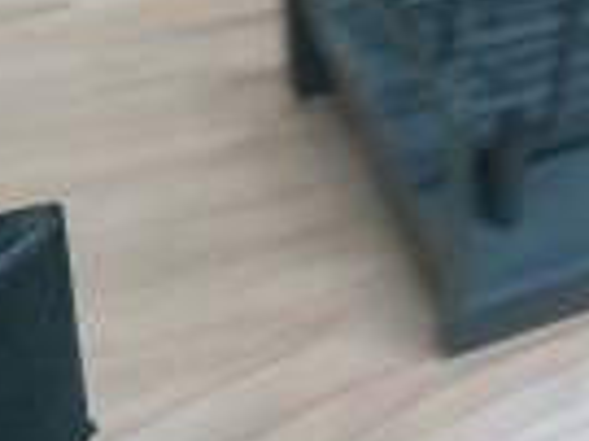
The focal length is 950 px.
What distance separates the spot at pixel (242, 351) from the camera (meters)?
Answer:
approx. 0.194 m
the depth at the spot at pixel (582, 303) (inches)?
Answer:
approx. 7.6 in
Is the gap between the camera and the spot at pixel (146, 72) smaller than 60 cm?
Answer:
yes
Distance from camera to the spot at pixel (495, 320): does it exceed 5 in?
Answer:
yes
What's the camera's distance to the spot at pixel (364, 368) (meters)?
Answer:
approx. 0.189 m
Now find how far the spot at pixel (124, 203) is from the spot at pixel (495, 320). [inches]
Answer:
approx. 3.6 in
